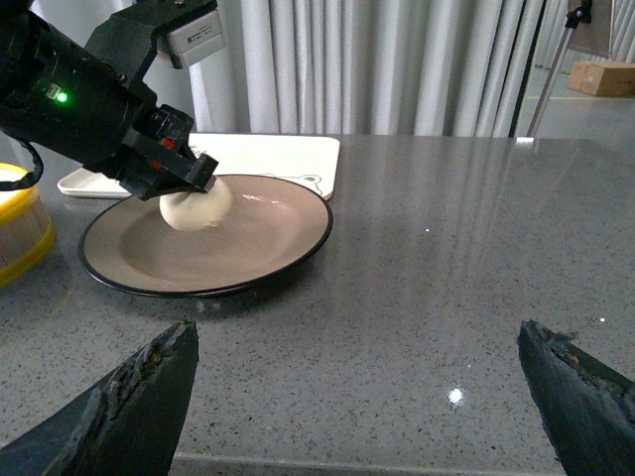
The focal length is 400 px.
### Tool tip moves 40 cm along its heading. Still short of the small white bun afterwards?
[A] Yes
[B] No
B

### the plate near (279, 222) less than 62 cm from the end effector fingertips
[A] No
[B] Yes
B

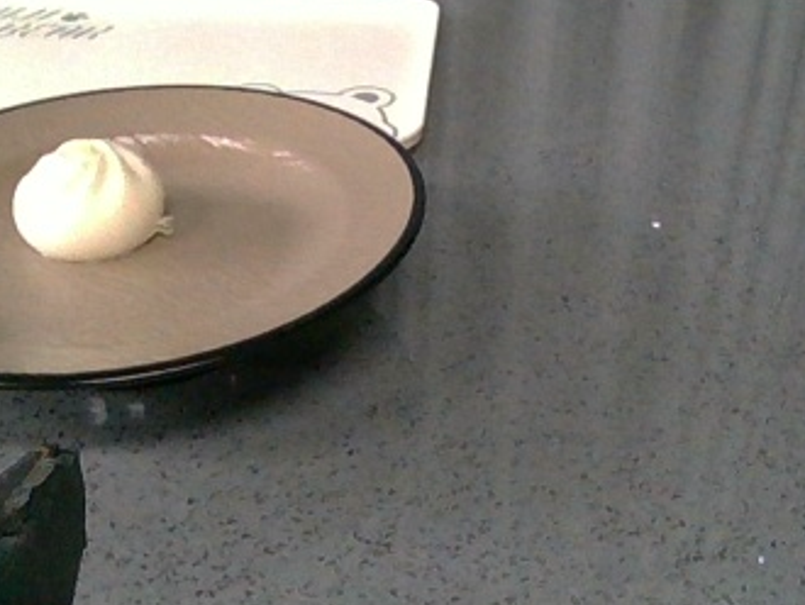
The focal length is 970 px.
### Tool tip moves 70 cm along its heading. Still short of the plate near (293, 201) afterwards?
[A] No
[B] Yes
A

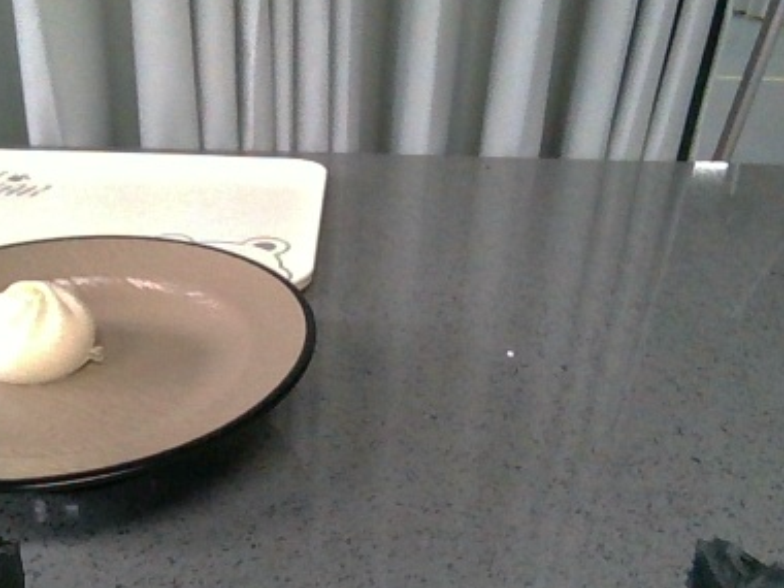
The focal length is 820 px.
### Tool tip moves 49 cm along its heading. Still short of the plate near (205, 337) afterwards?
[A] No
[B] Yes
A

